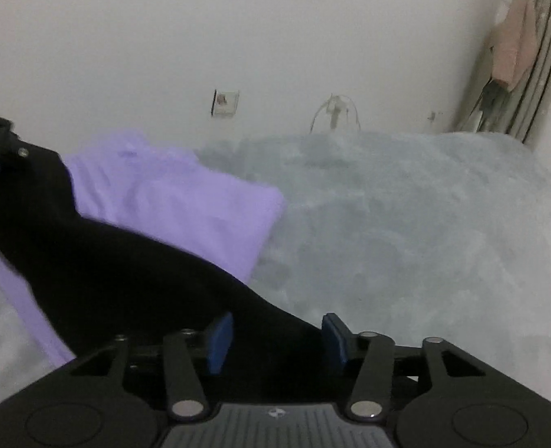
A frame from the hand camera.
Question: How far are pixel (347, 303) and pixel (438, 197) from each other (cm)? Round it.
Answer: approx 25cm

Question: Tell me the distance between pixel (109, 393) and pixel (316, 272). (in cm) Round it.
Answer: Around 18cm.

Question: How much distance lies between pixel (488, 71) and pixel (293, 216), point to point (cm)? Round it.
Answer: Roughly 193cm in a straight line.

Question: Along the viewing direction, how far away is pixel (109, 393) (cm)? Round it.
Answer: Maybe 5cm.

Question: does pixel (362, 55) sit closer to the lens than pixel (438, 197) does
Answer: Nope.

